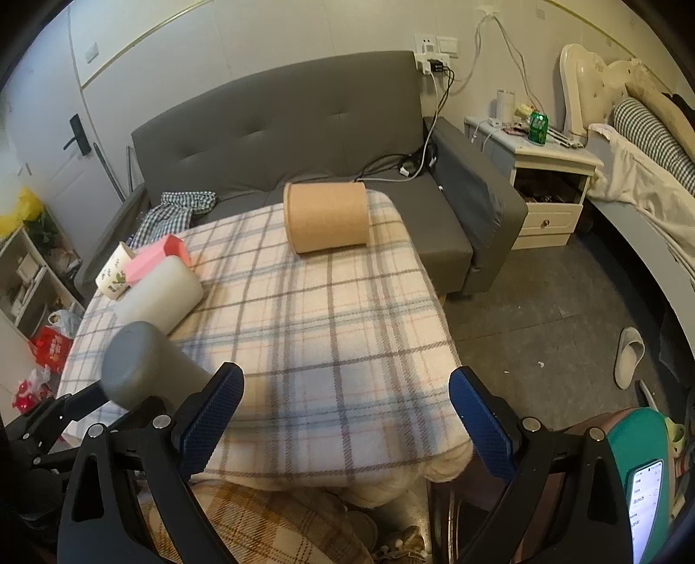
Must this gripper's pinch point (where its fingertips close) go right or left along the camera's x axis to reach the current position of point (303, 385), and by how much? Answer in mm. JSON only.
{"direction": "left", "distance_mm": 37}

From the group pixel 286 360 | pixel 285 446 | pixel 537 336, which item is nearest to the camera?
pixel 285 446

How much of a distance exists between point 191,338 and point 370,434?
0.217 m

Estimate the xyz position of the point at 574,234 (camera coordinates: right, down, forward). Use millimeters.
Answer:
(1153, -288, 971)

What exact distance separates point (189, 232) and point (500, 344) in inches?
33.85

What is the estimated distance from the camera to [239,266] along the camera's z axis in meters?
0.331

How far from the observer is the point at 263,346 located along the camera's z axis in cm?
24.5

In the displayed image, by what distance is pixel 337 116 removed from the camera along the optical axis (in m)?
0.756

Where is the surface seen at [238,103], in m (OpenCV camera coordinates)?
(-0.374, -0.652, 0.702)

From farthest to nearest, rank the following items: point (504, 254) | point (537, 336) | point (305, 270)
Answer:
point (537, 336) → point (504, 254) → point (305, 270)

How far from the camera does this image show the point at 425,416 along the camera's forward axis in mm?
182

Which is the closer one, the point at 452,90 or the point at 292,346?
the point at 292,346

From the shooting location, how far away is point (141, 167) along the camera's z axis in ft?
2.626

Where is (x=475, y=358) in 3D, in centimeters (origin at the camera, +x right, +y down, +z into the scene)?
(37.8, 19.8, 70.7)

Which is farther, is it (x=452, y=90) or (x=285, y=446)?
(x=452, y=90)

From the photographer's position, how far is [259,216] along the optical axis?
405mm

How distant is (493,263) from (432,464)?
56.6 cm

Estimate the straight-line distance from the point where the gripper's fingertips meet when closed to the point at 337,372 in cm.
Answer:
9.5

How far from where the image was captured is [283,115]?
29.38 inches

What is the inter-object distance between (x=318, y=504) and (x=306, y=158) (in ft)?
3.098

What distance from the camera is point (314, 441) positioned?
0.180m

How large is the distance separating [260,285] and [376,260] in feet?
0.450

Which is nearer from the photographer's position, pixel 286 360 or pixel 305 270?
pixel 286 360

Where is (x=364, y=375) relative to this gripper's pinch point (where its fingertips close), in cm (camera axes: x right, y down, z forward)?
(1.3, 3.3, 8.3)

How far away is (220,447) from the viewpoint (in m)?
0.179

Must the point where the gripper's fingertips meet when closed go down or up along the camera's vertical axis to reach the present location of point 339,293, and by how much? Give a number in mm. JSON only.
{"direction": "up", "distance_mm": 34}

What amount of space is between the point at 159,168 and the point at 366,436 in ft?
3.894
